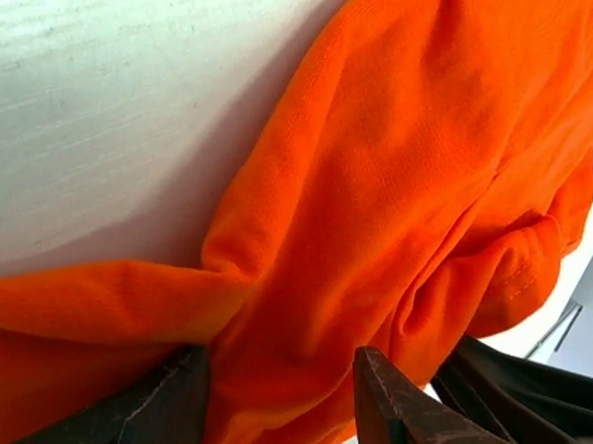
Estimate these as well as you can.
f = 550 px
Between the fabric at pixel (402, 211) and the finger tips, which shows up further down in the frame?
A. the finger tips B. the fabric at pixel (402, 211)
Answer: A
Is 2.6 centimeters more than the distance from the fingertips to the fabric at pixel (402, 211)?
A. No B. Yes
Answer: A
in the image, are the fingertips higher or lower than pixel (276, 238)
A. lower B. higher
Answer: A
